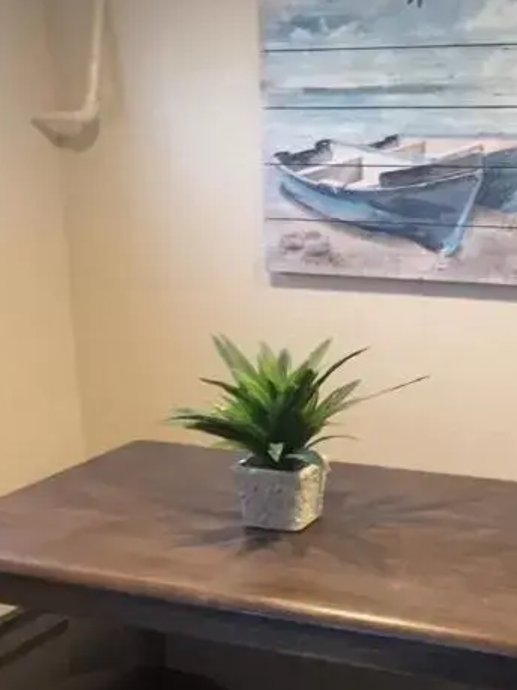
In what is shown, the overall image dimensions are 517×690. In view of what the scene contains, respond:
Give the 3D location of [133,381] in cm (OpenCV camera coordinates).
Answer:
(-33, 10, 366)

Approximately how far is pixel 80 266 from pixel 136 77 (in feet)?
1.74

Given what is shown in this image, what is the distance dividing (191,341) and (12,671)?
0.97 m

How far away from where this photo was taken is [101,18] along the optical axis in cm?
349

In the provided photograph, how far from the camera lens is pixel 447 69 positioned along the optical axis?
3023 mm

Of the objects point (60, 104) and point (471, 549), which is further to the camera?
point (60, 104)

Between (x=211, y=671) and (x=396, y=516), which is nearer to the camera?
(x=396, y=516)

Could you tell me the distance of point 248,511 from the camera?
243 cm

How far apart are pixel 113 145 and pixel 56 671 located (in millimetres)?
1337

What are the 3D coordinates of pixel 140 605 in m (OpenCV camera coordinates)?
(-0.19, 0.42, 2.23)

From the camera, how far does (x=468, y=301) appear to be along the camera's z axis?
3.13 metres

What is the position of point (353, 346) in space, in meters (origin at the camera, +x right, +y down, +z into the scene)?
(0.23, 0.00, 3.31)

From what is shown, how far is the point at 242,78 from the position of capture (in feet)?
10.9

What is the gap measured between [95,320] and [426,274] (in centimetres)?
99

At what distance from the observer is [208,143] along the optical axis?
3.42 meters

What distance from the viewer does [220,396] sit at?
3.53 m

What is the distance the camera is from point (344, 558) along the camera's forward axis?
7.41ft

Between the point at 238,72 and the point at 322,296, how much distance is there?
58cm

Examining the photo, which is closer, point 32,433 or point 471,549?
point 471,549

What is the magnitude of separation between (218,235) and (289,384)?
3.73 feet

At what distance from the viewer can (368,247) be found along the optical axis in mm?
3206
